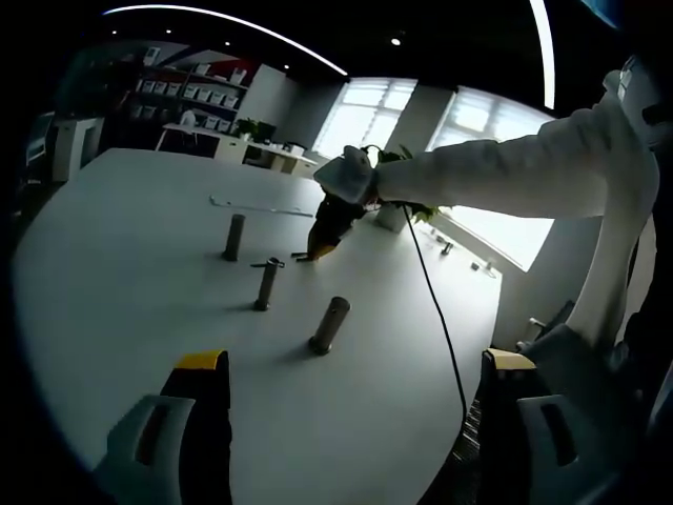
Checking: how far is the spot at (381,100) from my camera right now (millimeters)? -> 3098
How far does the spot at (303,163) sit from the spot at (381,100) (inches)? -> 68.7
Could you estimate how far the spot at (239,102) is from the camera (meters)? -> 3.806
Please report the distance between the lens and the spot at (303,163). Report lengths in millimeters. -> 3198
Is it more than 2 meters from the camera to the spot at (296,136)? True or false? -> True
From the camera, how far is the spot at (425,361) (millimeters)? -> 273
